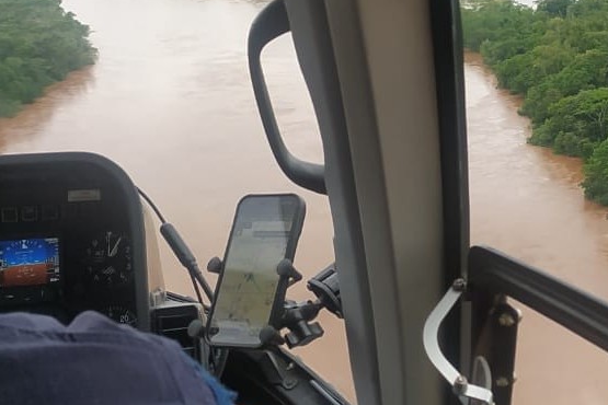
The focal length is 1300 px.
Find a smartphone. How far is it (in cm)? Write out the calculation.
Location: (254, 269)
Edges: (229, 346), (278, 195)
Size in the image = √((278 − 229)² + (346 − 195)²) = 159 px
Real size ≈ 17.8 cm
Distance = focal length × real size ÷ size in the image = 1300 × 17.8 ÷ 159 = 145.5 cm
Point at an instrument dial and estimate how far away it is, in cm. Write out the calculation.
Location: (110, 259)
Edges: (106, 231), (113, 286)
Size in the image = √((113 − 106)² + (286 − 231)²) = 55 px
Real size ≈ 6.4 cm
Distance = focal length × real size ÷ size in the image = 1300 × 6.4 ÷ 55 = 151.3 cm
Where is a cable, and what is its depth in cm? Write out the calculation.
Location: (181, 251)
Edges: (137, 186), (211, 301)
Size in the image = √((211 − 137)² + (301 − 186)²) = 137 px
Real size ≈ 15.7 cm
Distance = focal length × real size ÷ size in the image = 1300 × 15.7 ÷ 137 = 149.0 cm
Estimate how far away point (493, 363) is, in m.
1.308
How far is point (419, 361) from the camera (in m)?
1.335
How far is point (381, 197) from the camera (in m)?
1.266
